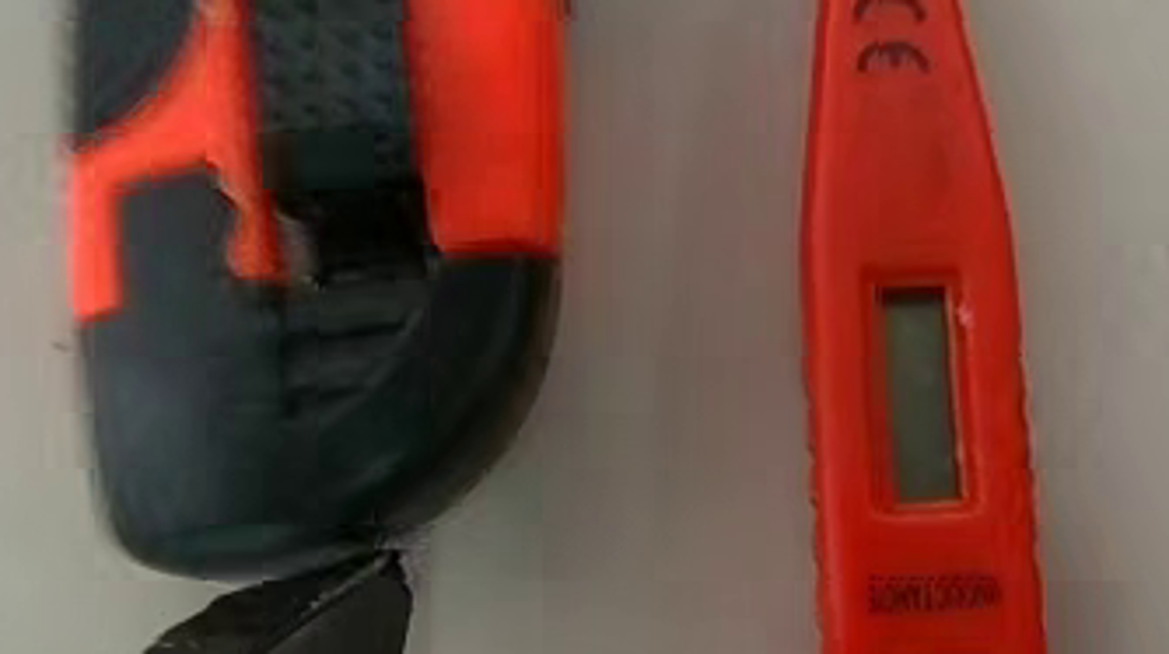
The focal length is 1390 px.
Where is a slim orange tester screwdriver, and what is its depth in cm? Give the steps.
Pixel: (925, 515)
Edges: (811, 349), (1021, 337)
Size in pixels = √((1021 − 811)² + (349 − 337)²) = 210 px
Physical size ≈ 1.6 cm
Depth = focal length × physical size / size in pixels = 1390 × 1.6 / 210 = 10.6 cm
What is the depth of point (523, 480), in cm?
11.5
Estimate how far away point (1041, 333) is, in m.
0.118
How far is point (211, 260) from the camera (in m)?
0.104
